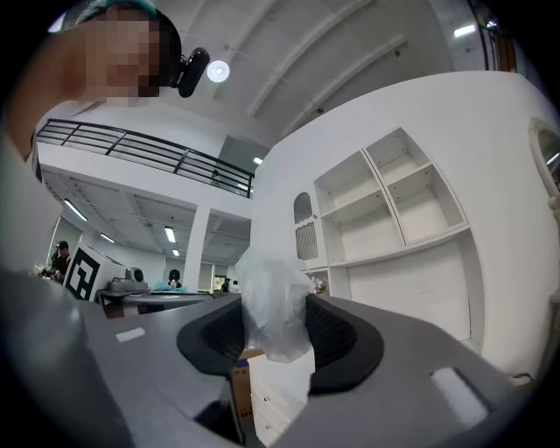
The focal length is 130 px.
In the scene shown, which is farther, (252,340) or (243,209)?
(243,209)

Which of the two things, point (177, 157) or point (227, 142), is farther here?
point (227, 142)

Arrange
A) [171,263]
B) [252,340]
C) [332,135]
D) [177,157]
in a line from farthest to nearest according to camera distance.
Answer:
[171,263]
[177,157]
[332,135]
[252,340]

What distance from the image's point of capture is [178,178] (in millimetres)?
1802

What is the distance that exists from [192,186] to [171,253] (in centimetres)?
476.3

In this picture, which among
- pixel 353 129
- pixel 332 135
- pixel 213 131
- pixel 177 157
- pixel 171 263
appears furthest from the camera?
pixel 171 263

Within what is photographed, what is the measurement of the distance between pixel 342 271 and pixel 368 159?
0.709m

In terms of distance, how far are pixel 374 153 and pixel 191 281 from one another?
2.307m

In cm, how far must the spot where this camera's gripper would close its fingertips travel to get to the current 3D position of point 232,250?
488.9

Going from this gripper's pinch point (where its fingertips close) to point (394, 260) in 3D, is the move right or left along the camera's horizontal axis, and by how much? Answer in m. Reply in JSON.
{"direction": "right", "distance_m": 0.663}

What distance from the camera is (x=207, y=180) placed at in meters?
2.414

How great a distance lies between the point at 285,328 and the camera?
0.079 m

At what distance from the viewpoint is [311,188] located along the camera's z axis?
0.960 m

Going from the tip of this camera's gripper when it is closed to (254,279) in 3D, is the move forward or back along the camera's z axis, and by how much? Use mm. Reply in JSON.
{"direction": "back", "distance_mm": 23}

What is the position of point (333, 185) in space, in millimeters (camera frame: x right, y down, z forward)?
(424, -325, 997)

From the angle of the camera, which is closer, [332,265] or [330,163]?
[332,265]

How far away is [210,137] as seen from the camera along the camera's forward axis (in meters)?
2.774

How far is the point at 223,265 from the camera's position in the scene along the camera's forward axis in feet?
21.386

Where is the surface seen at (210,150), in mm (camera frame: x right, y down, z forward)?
(-1701, -1820, 2716)

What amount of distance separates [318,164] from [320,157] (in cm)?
8.9

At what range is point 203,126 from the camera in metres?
2.682

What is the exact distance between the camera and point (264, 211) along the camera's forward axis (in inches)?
81.60

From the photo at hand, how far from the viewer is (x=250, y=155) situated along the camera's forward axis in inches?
140.91

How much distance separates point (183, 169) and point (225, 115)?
7.040ft

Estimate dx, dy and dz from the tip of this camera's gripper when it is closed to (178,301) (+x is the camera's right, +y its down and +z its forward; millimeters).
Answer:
(-102, 27, 1)

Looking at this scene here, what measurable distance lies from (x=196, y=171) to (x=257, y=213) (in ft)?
5.098

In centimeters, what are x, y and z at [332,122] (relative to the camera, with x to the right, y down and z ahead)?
(60.4, -121.5, 127.7)
